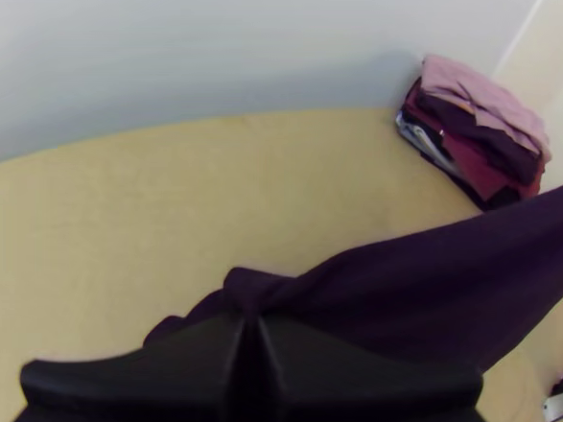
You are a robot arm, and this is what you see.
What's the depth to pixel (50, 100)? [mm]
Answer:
386 mm
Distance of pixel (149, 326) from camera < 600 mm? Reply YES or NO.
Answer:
YES
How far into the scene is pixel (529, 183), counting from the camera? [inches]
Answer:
19.3 in
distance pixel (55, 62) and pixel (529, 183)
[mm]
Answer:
802 mm
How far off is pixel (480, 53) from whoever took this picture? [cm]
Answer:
74.6 cm
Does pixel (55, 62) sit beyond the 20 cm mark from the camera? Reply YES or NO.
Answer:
YES
